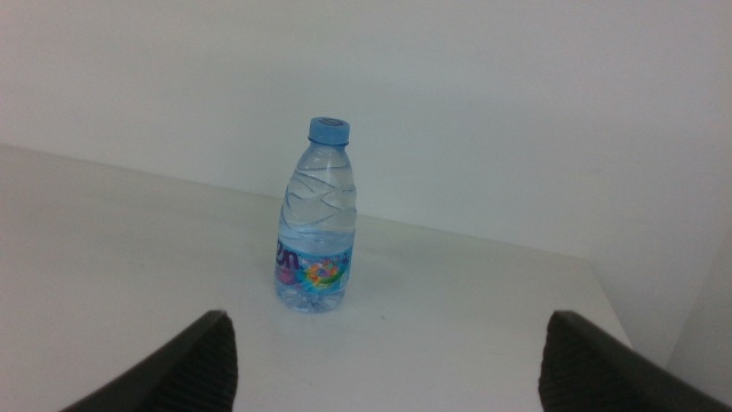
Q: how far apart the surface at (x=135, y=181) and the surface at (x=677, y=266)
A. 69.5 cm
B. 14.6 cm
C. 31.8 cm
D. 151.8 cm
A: A. 69.5 cm
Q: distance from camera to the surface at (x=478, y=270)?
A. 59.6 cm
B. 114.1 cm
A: A. 59.6 cm
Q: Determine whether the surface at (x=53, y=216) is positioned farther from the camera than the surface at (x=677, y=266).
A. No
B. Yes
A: A. No
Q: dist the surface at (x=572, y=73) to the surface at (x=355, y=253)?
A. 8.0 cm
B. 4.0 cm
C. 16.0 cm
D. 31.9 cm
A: D. 31.9 cm
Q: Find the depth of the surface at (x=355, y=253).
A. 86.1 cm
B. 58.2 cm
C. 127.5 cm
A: B. 58.2 cm
